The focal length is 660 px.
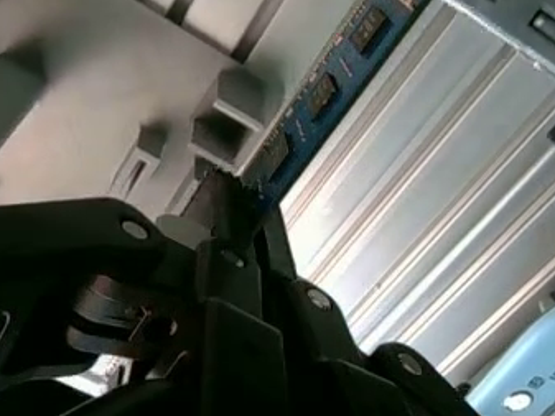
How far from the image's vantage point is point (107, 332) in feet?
0.376

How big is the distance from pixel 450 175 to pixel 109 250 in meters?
0.316

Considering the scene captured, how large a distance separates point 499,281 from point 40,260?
386 mm

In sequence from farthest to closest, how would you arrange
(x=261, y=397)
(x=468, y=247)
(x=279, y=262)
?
1. (x=468, y=247)
2. (x=279, y=262)
3. (x=261, y=397)

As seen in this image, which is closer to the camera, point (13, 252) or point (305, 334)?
point (13, 252)

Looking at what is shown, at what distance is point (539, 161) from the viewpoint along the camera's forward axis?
0.396 metres

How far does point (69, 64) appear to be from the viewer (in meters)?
0.347

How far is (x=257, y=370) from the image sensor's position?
91 mm

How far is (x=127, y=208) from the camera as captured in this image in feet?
0.394

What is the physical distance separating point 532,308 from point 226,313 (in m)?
0.391

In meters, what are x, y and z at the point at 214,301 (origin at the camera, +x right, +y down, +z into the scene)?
(-0.010, 0.015, 0.102)

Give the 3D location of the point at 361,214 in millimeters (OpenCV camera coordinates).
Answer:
(50, 5, 406)

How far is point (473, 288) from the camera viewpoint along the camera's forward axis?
1.436ft

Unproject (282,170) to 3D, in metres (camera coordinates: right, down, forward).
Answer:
(0.001, -0.009, 0.154)

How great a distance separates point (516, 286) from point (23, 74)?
0.328 m

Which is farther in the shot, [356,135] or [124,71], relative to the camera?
[356,135]

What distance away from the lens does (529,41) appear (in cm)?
18.8

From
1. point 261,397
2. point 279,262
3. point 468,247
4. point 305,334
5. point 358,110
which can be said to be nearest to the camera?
point 261,397

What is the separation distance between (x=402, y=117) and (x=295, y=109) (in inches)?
9.02

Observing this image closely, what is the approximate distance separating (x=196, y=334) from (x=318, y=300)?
1.74 inches

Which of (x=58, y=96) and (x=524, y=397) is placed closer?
(x=58, y=96)

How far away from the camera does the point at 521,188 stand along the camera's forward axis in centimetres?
40.3

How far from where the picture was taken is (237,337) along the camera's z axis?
0.096m
